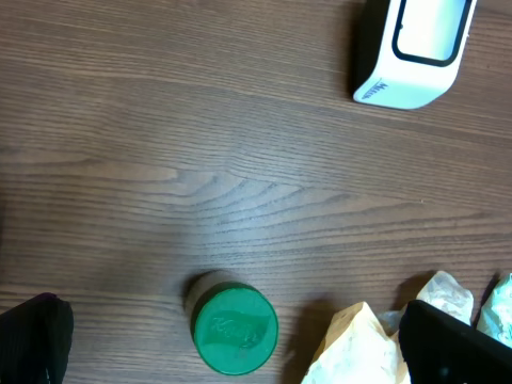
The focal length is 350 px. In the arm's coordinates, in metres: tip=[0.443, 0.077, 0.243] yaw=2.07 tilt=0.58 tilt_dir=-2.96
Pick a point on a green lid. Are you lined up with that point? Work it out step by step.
Green lid: pixel (236, 320)
Where the gripper would land: (178, 250)
Offset right in the picture ~ 0.039 m
Offset up in the picture ~ -0.045 m
Picture right, in the arm's axes = (cos(yaw), sin(yaw)) = (cos(2.07), sin(2.07)) = (-0.479, 0.878)
Picture up, in the arm's axes = (-sin(yaw), cos(yaw)) = (-0.878, -0.479)
Move = offset right * picture right + offset up * picture up = 0.039 * (-0.479, 0.878) + (-0.045) * (-0.878, -0.479) = (0.021, 0.056) m
Target = tip + move = (0.443, 0.077) + (0.021, 0.056) = (0.464, 0.133) m
Distance to move = sqrt(0.021**2 + 0.056**2) = 0.060 m
Lined up (within 0.02 m)? 0.060 >= 0.02, so no
